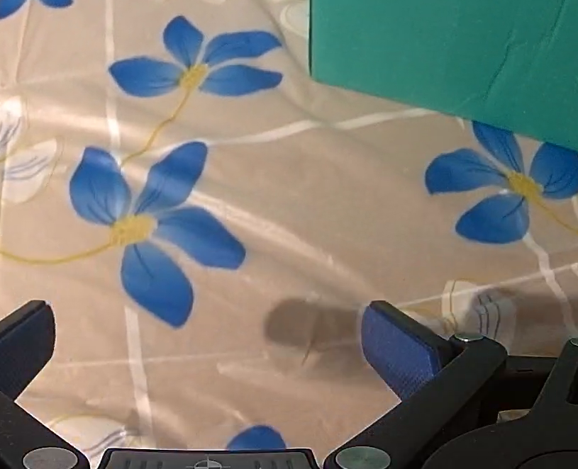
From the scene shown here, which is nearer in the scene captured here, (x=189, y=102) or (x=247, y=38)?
(x=189, y=102)

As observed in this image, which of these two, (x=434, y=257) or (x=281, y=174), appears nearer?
(x=434, y=257)

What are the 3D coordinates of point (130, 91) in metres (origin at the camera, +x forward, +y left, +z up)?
(0.303, 0.095, 0.087)

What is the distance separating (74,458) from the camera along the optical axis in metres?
0.06

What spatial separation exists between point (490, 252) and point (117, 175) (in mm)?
195

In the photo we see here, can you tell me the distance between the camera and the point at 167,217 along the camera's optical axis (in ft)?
0.84

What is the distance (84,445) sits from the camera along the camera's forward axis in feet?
0.65

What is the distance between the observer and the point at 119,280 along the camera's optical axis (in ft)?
0.78

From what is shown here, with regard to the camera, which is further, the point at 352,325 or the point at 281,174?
the point at 281,174

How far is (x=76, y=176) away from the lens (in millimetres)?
268

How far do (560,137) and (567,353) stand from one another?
8.85 inches

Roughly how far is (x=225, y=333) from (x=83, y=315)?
6.6 cm

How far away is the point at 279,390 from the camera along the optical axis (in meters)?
0.21

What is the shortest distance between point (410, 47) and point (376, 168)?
2.62 inches

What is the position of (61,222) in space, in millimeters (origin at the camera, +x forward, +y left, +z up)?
(254, 115, 5)

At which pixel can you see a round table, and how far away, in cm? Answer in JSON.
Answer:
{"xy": [276, 151], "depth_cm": 27.8}

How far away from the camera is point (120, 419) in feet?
0.67

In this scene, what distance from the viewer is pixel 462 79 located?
269mm
